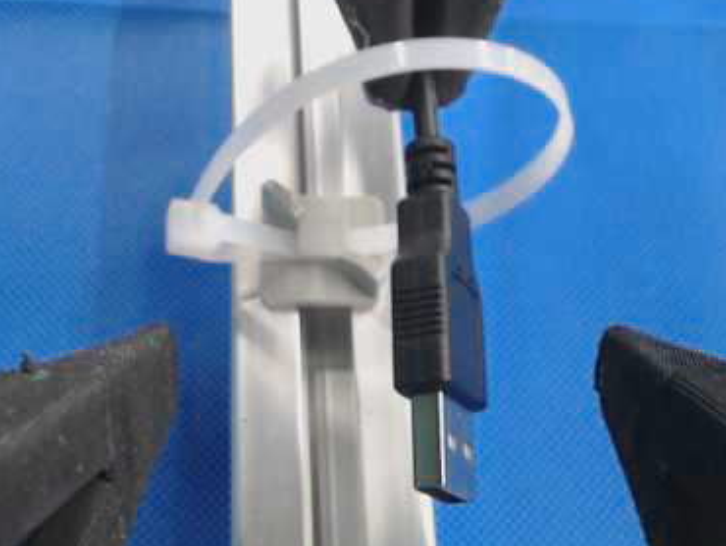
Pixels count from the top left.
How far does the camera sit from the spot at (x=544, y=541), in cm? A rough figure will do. around 21 cm
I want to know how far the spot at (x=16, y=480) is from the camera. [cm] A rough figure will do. around 10 cm
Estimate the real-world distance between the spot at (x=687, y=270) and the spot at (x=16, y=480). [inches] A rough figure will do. around 7 in
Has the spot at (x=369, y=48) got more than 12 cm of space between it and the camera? yes
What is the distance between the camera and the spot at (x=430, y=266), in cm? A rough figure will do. around 14 cm
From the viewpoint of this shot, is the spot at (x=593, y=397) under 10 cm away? no
